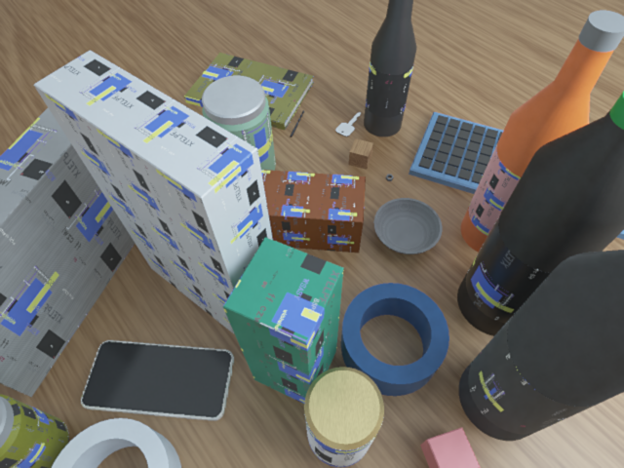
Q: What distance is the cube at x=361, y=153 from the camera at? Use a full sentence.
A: Measured from the camera, the cube at x=361, y=153 is 65.3 cm away.
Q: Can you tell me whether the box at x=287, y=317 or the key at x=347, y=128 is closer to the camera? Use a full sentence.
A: When the box at x=287, y=317 and the key at x=347, y=128 are compared by distance to the camera, the closer is the box.
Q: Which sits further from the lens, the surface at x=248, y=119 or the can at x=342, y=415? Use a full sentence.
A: Between the can at x=342, y=415 and the surface at x=248, y=119, the greater distance from the camera belongs to the surface at x=248, y=119.
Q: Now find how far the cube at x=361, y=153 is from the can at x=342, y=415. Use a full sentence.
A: Going straight from the can at x=342, y=415 to the cube at x=361, y=153 covers 38.8 cm.
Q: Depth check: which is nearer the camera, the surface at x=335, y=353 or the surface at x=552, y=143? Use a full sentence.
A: Between the surface at x=552, y=143 and the surface at x=335, y=353, the nearer to the camera turns out to be the surface at x=552, y=143.
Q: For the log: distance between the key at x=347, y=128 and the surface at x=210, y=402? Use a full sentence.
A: The Euclidean distance from the key at x=347, y=128 to the surface at x=210, y=402 measures 44.5 cm.
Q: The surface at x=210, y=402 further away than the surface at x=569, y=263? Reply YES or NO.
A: YES
